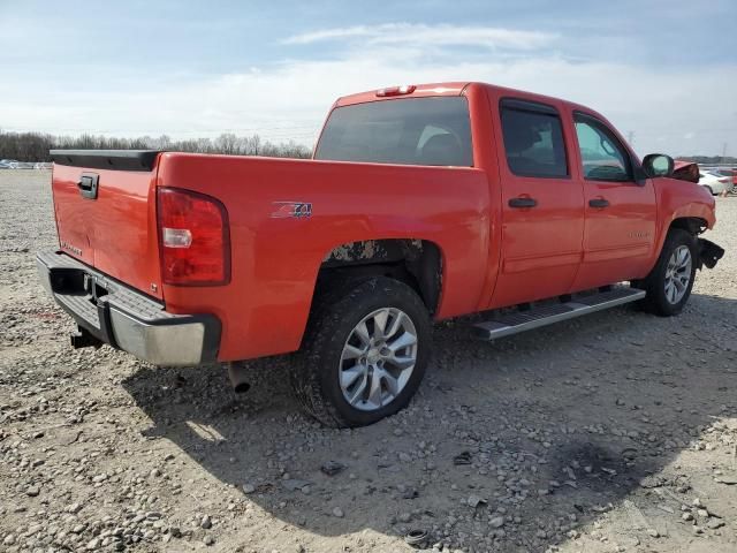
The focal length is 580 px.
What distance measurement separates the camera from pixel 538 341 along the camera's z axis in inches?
202

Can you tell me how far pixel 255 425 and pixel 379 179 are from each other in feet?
5.21

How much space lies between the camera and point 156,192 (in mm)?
2574

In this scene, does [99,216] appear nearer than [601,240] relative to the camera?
Yes

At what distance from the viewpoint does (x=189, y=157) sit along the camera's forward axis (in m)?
2.54

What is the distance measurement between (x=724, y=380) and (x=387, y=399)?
270 centimetres

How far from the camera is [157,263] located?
8.68 ft

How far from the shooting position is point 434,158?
13.3ft

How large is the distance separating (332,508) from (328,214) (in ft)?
4.61

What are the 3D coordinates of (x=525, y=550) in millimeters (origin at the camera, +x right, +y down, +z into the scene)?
(652, 1134, 2422)

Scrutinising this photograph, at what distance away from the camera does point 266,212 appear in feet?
8.90

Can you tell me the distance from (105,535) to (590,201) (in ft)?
12.8

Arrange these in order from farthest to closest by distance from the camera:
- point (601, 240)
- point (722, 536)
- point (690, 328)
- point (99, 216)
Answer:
point (690, 328) → point (601, 240) → point (99, 216) → point (722, 536)

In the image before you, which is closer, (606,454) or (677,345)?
(606,454)

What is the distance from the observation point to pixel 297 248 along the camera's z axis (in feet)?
9.38

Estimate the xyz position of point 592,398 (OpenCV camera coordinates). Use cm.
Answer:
(153, 83, 399)

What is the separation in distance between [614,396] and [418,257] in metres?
1.71

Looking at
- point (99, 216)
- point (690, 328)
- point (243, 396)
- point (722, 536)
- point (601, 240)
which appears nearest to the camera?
point (722, 536)

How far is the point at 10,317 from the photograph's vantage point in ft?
16.6

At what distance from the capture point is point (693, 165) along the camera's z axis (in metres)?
6.08

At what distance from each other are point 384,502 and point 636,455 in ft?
4.90

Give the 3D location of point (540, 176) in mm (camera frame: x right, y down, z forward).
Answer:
(1232, -713, 4180)

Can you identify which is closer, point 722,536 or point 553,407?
point 722,536
